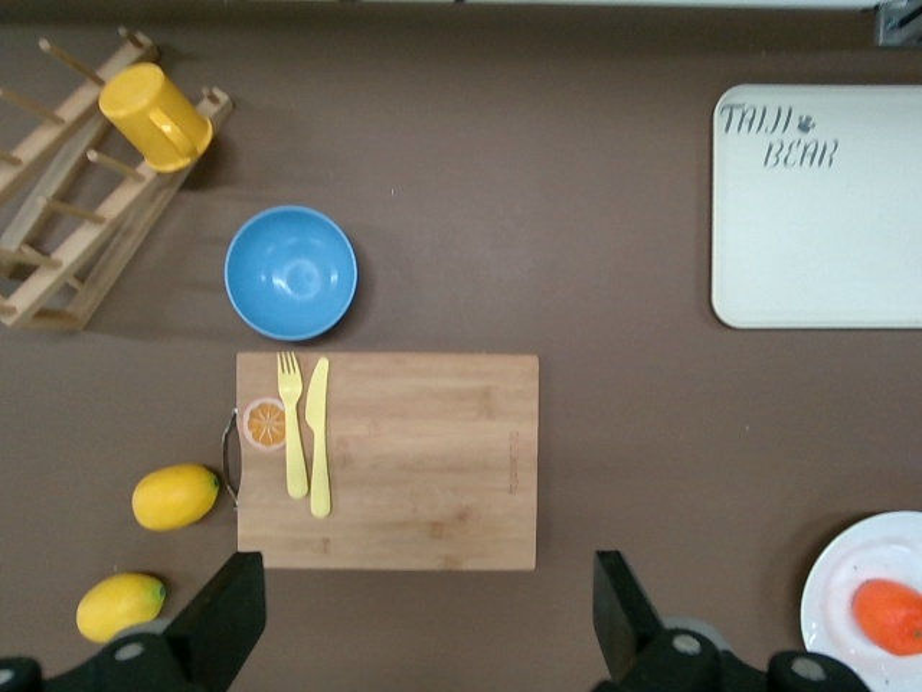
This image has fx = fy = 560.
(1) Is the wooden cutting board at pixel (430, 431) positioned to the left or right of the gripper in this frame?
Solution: Left
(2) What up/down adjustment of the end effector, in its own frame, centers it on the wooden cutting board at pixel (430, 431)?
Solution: 6.4 centimetres down
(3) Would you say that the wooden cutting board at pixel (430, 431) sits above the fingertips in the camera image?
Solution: Yes
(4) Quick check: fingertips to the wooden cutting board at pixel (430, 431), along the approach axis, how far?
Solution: 44.4 centimetres
